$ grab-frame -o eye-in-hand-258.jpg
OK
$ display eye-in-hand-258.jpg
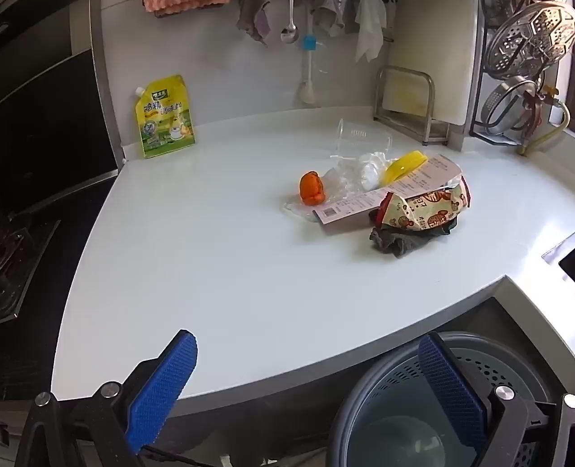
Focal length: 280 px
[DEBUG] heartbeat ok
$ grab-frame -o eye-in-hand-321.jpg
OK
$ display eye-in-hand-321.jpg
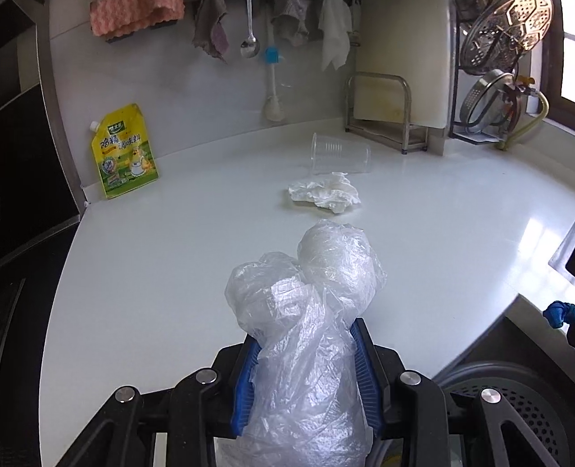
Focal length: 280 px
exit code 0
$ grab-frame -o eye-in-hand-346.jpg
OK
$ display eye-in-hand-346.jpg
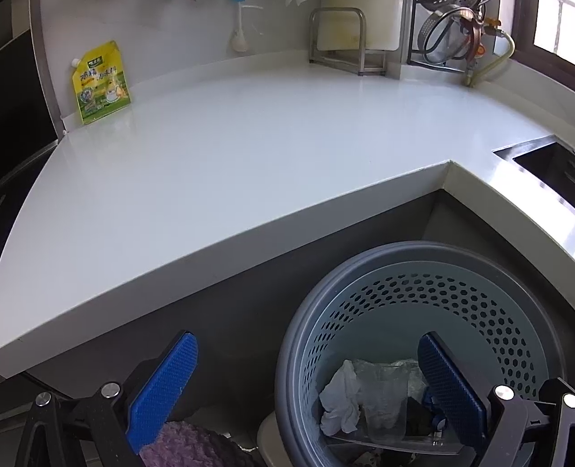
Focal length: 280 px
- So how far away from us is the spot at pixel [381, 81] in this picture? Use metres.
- That's 0.503 meters.
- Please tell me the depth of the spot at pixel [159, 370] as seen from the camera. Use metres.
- I'd estimate 0.078 meters.
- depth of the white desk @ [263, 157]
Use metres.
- Somewhere near 0.245 meters.
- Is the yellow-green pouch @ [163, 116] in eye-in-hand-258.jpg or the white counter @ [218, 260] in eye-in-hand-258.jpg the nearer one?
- The white counter is the nearer one.
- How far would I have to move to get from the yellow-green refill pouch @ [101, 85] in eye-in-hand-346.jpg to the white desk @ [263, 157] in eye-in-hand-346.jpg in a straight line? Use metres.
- They're about 0.527 meters apart.
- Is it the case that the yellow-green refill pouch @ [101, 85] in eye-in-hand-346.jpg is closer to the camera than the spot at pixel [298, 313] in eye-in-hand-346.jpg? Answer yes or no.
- No.
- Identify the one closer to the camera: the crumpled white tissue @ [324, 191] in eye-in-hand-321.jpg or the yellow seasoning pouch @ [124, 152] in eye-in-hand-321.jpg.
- The crumpled white tissue is closer to the camera.
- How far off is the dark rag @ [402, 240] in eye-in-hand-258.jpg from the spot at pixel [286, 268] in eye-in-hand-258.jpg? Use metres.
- They're about 0.119 meters apart.
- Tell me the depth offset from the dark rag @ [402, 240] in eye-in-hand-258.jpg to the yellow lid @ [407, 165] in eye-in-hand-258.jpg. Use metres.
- That's about 0.055 meters.
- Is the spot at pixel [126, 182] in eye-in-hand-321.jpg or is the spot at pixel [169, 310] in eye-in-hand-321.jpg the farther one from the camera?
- The more distant is the spot at pixel [126, 182] in eye-in-hand-321.jpg.
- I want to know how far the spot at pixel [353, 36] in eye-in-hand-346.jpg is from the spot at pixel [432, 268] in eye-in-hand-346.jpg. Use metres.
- My estimate is 0.536 meters.
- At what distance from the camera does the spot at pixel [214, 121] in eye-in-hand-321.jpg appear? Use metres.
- About 0.565 meters from the camera.
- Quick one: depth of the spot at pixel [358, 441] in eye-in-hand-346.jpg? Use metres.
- I'd say 0.294 meters.
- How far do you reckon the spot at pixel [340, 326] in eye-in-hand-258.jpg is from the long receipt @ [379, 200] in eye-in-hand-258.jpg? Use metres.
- Estimated: 0.154 meters.
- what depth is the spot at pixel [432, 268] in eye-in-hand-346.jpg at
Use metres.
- It's 0.272 meters away.
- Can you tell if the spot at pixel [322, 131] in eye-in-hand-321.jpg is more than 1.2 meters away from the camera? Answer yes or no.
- No.
